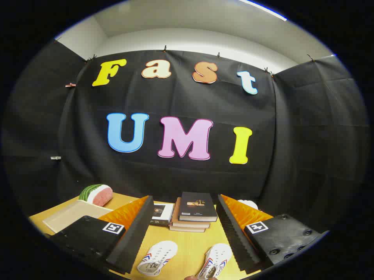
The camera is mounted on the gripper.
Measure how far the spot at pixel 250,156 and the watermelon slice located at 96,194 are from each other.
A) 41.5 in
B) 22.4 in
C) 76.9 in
A
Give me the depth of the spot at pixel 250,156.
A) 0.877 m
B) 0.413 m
A
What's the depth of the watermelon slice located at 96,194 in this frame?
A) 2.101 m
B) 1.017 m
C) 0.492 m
C
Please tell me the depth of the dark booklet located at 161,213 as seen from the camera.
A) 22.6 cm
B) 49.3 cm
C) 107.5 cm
B
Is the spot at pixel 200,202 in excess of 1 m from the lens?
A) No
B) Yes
A
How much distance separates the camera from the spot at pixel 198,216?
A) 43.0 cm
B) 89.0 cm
A
